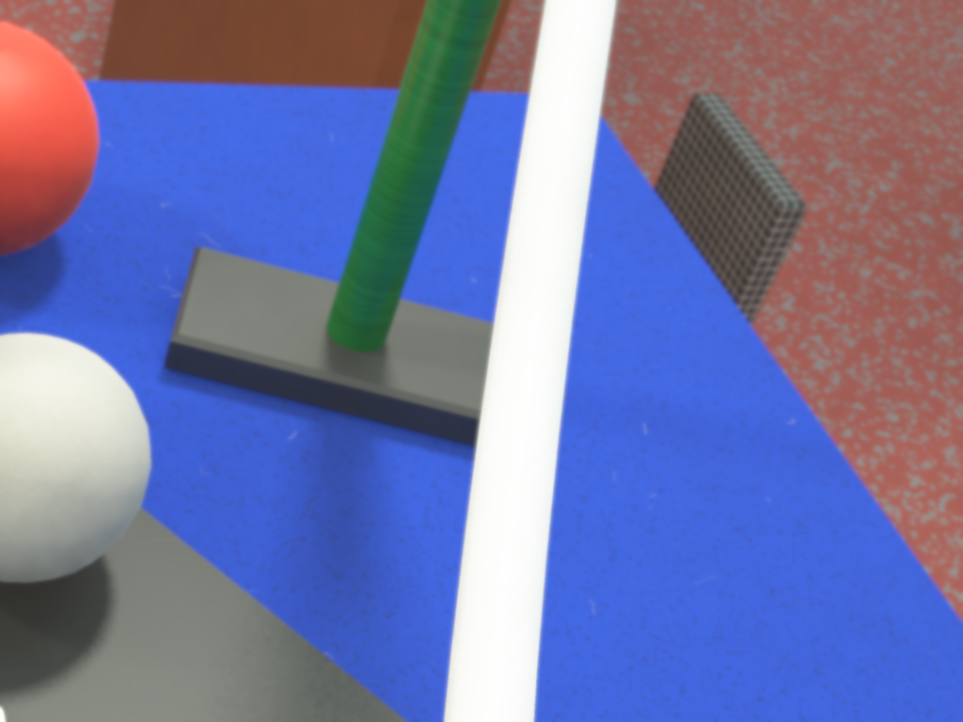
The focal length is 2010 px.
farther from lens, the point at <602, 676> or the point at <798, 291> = the point at <798, 291>
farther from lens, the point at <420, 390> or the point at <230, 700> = the point at <420, 390>
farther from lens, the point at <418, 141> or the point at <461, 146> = the point at <461, 146>
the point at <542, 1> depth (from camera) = 2.863 meters
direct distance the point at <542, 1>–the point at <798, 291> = 0.657 meters
